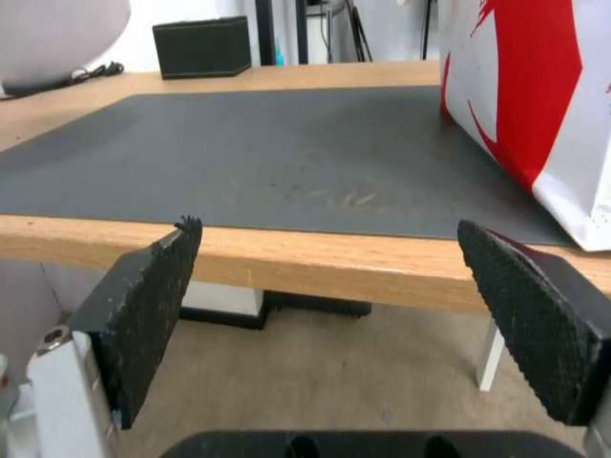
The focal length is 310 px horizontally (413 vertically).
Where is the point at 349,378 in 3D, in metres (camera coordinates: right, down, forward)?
(0.154, 0.405, 1.110)

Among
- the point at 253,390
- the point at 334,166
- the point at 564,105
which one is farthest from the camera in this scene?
the point at 253,390

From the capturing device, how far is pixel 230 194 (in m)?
0.294

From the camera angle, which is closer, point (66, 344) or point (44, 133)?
point (66, 344)

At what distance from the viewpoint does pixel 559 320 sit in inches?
2.89

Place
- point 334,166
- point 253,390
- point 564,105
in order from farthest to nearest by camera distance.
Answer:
point 253,390 → point 334,166 → point 564,105

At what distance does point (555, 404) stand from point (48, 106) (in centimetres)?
86.0

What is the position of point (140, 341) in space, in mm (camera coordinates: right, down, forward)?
(-44, 23, 82)

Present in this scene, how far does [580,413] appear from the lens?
7.0cm

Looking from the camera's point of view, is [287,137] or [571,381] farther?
[287,137]

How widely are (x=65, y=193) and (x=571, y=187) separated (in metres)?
0.439

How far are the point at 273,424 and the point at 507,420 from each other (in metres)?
0.746

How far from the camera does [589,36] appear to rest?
16.7cm

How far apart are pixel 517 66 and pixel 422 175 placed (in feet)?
0.326

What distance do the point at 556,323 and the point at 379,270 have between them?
129mm

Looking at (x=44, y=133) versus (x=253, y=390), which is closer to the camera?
(x=44, y=133)

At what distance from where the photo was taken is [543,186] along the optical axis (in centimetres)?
20.5

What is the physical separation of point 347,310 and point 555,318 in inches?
49.39

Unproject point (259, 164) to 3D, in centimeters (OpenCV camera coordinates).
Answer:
(-5.1, -5.2, 33.9)

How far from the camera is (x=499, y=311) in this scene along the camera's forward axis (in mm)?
97

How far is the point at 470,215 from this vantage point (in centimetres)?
23.8

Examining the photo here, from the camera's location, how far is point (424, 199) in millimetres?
262

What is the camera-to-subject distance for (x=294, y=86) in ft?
2.091
